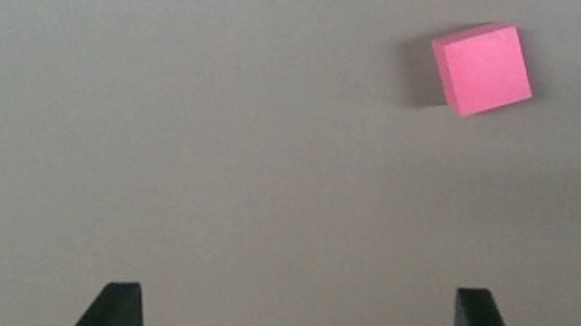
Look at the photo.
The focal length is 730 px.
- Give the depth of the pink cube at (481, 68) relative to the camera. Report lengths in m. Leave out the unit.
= 0.578
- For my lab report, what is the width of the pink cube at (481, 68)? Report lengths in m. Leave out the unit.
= 0.065
